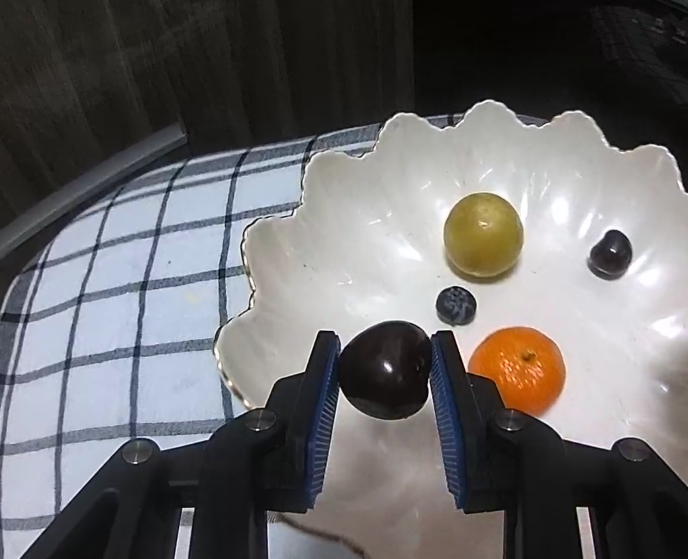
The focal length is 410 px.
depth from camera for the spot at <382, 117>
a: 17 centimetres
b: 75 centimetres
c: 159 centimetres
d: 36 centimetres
b
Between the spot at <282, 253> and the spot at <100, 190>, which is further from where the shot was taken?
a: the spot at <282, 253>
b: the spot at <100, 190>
b
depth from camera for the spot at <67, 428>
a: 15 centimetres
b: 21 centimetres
b
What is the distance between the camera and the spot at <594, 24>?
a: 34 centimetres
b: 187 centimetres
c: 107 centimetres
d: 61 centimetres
a
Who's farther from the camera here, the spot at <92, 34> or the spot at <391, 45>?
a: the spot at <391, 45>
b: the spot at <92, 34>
a
